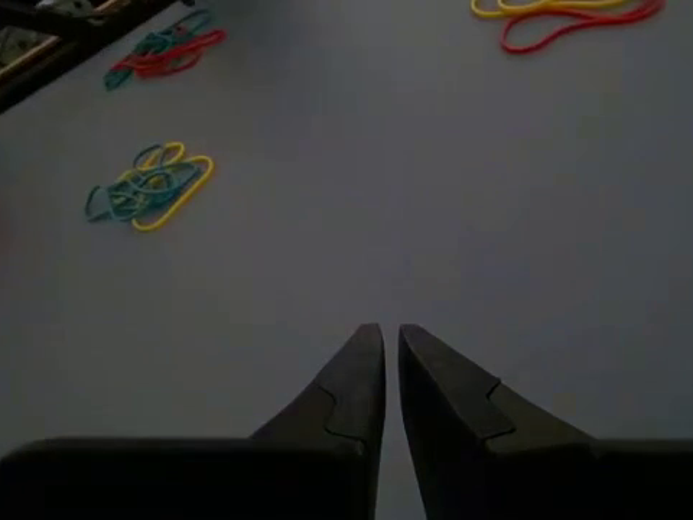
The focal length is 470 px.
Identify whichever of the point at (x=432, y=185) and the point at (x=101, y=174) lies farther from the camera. point at (x=101, y=174)
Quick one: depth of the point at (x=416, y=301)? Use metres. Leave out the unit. 0.197
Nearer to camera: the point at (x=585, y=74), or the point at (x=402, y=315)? point at (x=402, y=315)
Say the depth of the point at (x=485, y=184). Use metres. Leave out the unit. 0.218
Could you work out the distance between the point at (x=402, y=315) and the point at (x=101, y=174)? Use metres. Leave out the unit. 0.288
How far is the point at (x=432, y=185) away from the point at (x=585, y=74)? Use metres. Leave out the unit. 0.096
